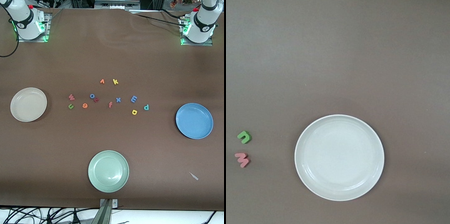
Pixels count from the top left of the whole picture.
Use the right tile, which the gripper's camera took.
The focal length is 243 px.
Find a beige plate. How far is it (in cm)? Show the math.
Pixel: (339, 158)
Endpoints: (294, 157), (384, 157)
Size in pixels = 384 - 294 = 90 px
Actual size ≈ 20.1 cm
Distance = focal length * actual size / size in pixels = 243 * 20.1 / 90 = 54.3 cm
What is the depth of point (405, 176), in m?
0.569
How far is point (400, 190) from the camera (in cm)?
57.6
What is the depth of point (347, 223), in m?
0.596
